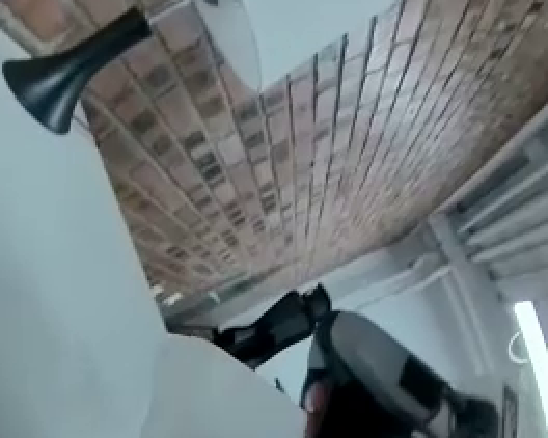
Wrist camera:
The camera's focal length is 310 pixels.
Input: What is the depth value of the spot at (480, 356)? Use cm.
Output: about 244.6 centimeters
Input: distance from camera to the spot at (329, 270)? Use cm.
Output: about 310.5 centimeters
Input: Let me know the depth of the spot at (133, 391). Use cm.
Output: about 19.2 centimeters
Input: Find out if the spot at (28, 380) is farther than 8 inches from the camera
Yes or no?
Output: no
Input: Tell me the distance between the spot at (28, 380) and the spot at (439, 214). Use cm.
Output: about 313.8 centimeters
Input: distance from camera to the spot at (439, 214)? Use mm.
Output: about 2826 millimeters
